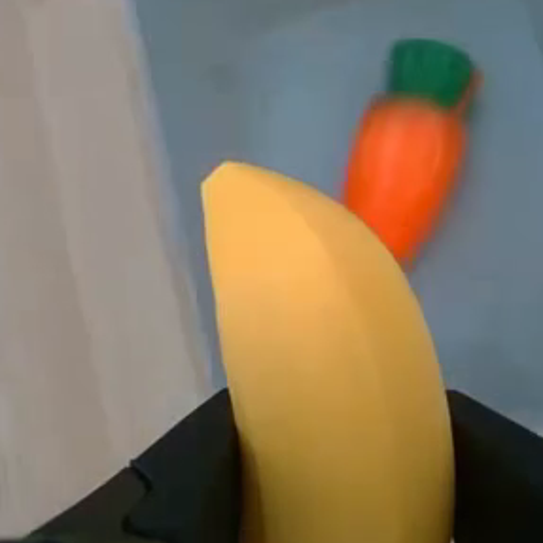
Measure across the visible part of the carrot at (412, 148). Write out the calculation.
Actual span ~ 3.8 cm
Edges: (358, 128), (463, 168)
Apparent span = sqrt((463 - 358)**2 + (168 - 128)**2) = 112 px
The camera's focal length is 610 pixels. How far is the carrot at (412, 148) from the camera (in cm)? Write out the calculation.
Distance from the camera = focal length * actual span / apparent span = 610 * 3.8 / 112 = 20.7 cm
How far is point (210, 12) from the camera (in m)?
0.221
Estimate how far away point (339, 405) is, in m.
0.077
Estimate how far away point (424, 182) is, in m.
0.203
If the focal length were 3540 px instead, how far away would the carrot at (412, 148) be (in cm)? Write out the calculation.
Distance from the camera = focal length * actual span / apparent span = 3540 * 3.8 / 112 = 120.1 cm
